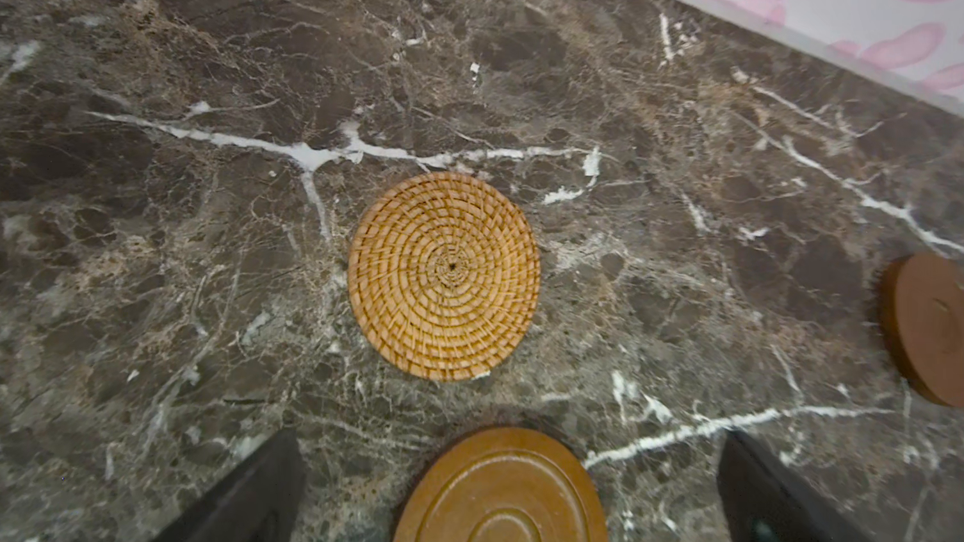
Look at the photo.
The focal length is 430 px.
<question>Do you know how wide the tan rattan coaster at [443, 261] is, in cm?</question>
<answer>Edge to edge, the tan rattan coaster at [443, 261] spans 10.4 centimetres.</answer>
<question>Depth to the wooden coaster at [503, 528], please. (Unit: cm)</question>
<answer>Measured from the camera, the wooden coaster at [503, 528] is 21.5 centimetres away.</answer>
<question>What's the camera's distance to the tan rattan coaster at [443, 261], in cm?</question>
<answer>From the look of it, the tan rattan coaster at [443, 261] is 23.8 centimetres from the camera.</answer>
